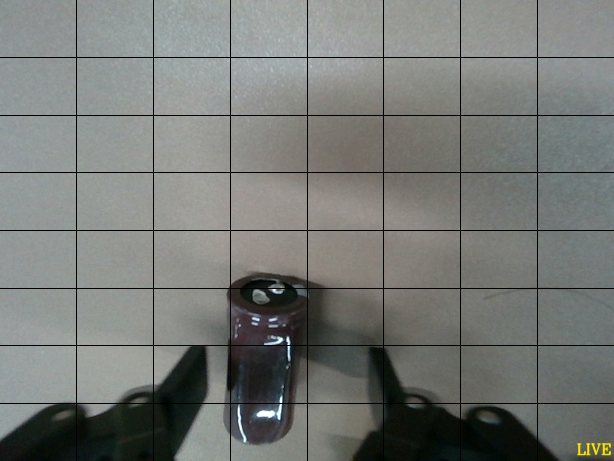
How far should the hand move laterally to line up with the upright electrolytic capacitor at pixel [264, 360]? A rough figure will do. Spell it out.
Six millimetres to the left.
